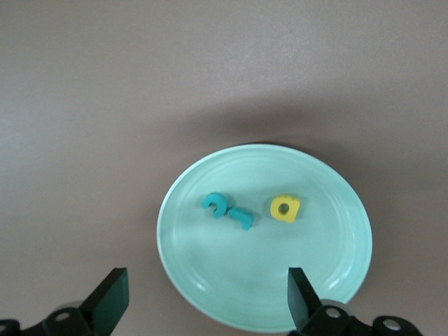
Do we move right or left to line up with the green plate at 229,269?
right
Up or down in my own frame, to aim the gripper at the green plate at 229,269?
down
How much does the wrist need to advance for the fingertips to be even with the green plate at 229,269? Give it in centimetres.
10.8
